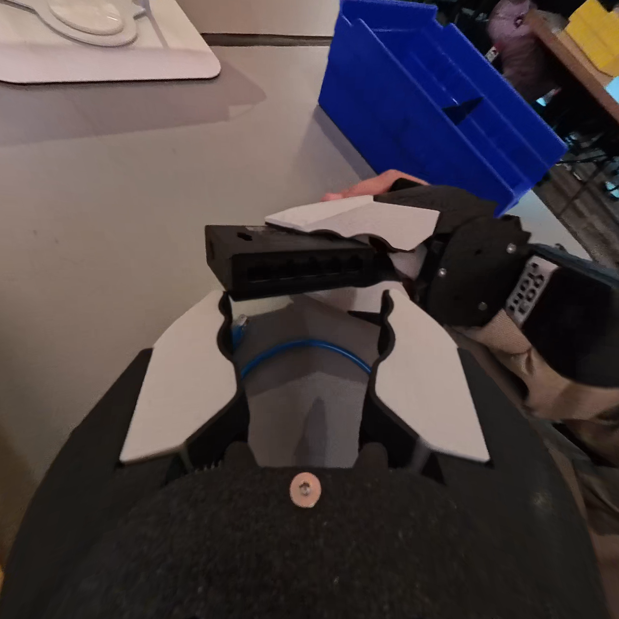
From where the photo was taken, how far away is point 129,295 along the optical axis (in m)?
0.197

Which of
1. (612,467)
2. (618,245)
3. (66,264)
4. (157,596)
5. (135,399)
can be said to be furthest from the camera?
(618,245)

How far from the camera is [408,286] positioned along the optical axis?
0.605ft

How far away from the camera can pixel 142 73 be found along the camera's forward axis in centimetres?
27.2

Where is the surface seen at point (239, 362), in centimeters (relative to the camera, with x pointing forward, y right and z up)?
(20.8, -5.6, -4.2)

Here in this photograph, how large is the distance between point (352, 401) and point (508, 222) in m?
0.171

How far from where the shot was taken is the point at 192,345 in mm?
88

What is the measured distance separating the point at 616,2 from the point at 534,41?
0.977ft

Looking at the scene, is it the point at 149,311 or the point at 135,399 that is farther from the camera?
the point at 149,311

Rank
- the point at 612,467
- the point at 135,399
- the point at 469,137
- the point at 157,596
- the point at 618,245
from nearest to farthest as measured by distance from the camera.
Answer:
the point at 157,596 < the point at 135,399 < the point at 612,467 < the point at 469,137 < the point at 618,245

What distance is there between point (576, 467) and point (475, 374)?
1.398ft

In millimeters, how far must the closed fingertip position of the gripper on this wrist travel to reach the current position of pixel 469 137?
454

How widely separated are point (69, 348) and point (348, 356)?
205 millimetres

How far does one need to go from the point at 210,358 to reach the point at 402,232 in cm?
12.8

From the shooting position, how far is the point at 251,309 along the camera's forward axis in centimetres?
22.6

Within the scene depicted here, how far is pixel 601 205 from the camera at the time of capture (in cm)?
244.0

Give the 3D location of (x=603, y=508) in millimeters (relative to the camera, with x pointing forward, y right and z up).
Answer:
(287, 325, -220)

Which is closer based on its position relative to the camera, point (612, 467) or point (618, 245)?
point (612, 467)

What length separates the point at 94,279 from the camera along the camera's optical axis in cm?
19.3

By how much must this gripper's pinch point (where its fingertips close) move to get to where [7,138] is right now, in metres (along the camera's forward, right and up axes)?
(0.064, -0.239, 0.126)

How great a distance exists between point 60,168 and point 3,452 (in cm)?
21.0

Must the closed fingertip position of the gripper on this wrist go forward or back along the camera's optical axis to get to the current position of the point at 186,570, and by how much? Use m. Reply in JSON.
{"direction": "back", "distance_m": 0.103}

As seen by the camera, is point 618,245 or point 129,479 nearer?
point 129,479

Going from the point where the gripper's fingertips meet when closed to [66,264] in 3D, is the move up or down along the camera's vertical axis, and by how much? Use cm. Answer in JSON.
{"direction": "up", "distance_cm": 2.2}

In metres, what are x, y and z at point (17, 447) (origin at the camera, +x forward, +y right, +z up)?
(0.149, -0.168, -0.079)

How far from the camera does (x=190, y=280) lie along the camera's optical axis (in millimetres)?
217

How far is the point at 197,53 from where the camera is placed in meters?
0.312
